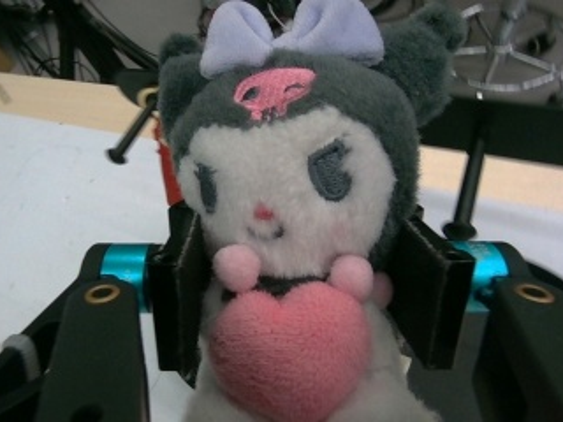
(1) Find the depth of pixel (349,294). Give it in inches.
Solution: around 3.0 in
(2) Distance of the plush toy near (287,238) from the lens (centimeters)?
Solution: around 7.3 cm
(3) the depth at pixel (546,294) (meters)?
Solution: around 0.070 m
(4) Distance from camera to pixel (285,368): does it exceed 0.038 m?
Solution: yes
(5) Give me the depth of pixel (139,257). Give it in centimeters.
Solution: around 7.7 cm
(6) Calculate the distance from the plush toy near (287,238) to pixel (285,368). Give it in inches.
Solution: around 0.9 in
